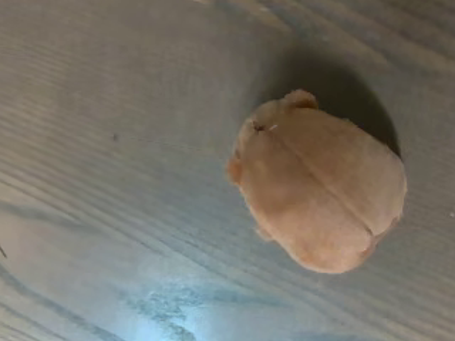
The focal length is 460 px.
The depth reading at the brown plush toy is 0.249 m.
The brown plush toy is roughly 0.101 m across.
